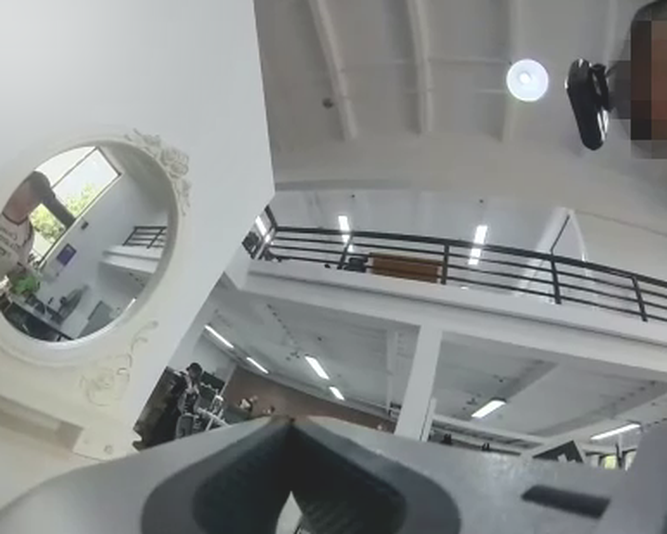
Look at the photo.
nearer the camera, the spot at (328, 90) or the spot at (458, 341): spot at (458, 341)
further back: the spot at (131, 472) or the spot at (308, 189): spot at (308, 189)
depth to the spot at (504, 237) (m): 5.04
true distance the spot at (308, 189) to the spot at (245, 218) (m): 3.95
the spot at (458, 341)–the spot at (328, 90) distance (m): 4.59
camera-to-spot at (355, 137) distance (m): 5.08
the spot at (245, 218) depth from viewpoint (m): 1.09
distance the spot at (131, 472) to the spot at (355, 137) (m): 5.73
